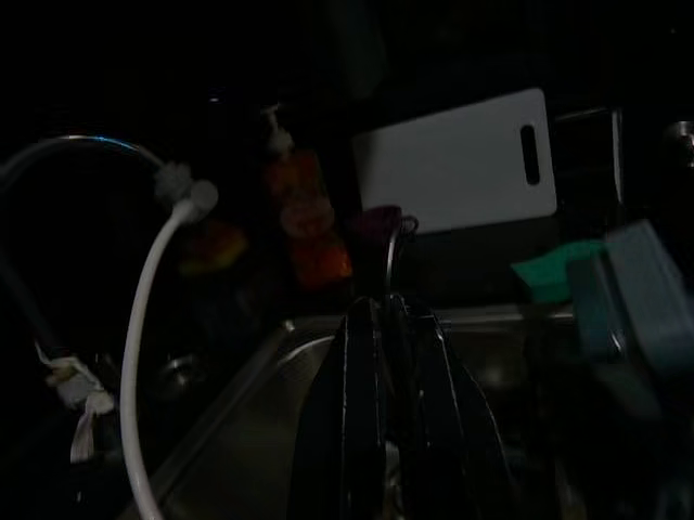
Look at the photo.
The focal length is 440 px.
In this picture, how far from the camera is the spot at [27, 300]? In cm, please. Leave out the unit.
35.0
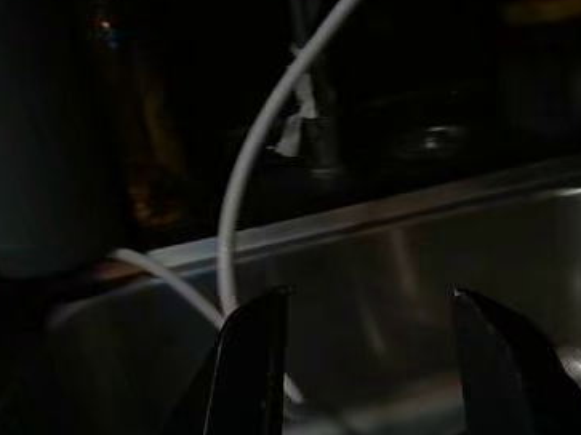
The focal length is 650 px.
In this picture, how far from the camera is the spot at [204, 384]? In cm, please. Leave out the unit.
8.3
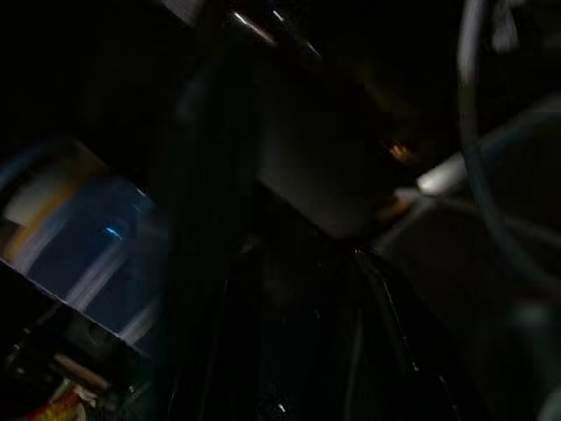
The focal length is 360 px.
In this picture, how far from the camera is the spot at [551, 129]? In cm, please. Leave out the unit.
29.8
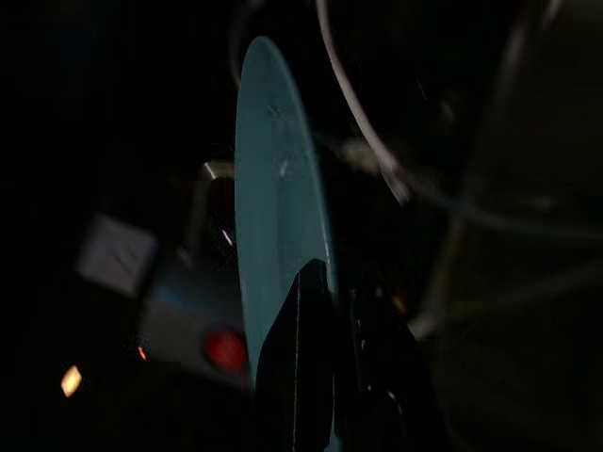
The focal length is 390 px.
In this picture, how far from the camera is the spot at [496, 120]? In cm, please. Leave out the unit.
44.0
